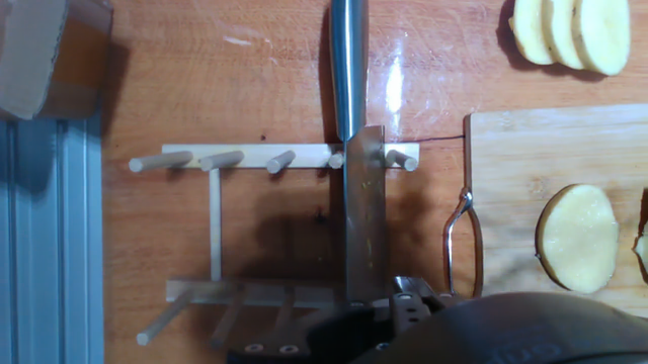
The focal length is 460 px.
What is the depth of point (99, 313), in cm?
41.1
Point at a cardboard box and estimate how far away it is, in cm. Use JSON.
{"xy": [55, 36], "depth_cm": 25.6}
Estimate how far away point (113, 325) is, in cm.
41.2
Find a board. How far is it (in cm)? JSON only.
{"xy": [539, 151], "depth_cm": 36.9}
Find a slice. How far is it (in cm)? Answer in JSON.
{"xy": [577, 226], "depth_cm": 36.7}
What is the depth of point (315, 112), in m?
0.388
